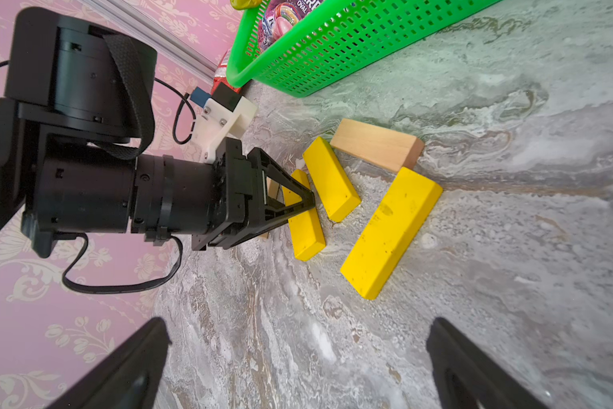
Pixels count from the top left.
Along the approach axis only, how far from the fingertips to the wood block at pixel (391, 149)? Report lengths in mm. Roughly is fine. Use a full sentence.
The remaining forward travel before the fingers are even with the wood block at pixel (391, 149) is 142 millimeters.

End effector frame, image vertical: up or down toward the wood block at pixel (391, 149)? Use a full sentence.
The gripper, to aim squarely at the wood block at pixel (391, 149), must move in the image up.

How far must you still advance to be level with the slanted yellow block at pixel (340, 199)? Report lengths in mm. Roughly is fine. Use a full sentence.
Along the gripper's pointing direction, the slanted yellow block at pixel (340, 199) lies ahead of the fingertips by 145 millimeters.

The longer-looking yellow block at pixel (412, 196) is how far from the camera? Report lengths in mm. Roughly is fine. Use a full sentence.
The distance between the lens and the longer-looking yellow block at pixel (412, 196) is 189 millimeters.

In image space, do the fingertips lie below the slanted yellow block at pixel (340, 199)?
Yes.

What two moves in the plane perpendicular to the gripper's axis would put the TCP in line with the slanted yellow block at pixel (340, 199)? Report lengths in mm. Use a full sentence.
In the gripper frame, pointing the fingers straight at the slanted yellow block at pixel (340, 199) calls for a shift of 40 millimeters right and 33 millimeters down.

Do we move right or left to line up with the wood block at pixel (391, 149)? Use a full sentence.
Relative to the gripper, the wood block at pixel (391, 149) is on the right.

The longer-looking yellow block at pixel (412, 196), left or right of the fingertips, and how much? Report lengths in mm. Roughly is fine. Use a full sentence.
The lateral move that lines the hand up with the longer-looking yellow block at pixel (412, 196) is 82 millimeters right.

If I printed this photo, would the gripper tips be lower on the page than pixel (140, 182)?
Yes.

